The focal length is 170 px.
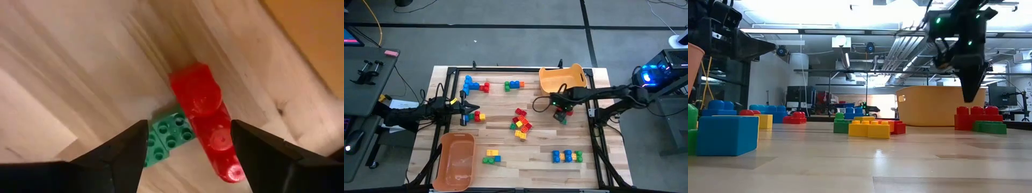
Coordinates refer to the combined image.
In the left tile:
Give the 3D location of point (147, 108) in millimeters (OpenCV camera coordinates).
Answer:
(-27, 12, 171)

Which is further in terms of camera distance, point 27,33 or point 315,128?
point 315,128

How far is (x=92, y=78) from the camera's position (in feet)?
0.519

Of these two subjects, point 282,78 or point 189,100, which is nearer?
point 189,100

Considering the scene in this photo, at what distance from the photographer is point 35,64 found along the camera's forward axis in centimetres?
15.0

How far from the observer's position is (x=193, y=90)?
12.4 centimetres

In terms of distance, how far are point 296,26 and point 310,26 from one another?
0.49 inches

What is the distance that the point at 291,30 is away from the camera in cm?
16.1

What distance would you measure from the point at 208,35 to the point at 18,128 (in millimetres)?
200

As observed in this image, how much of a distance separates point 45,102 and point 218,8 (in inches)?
7.04

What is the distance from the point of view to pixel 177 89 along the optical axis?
132 millimetres

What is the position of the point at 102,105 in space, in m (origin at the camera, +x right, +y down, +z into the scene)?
(-0.069, 0.009, 0.166)

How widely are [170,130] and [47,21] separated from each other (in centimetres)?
13.9

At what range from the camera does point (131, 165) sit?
7.7cm

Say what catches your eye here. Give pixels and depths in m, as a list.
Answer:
- red block (207,120): 0.129 m
- green block (169,136): 0.159 m

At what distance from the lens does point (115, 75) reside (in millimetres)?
160

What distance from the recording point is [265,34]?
0.528 feet

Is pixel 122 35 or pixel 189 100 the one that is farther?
pixel 122 35
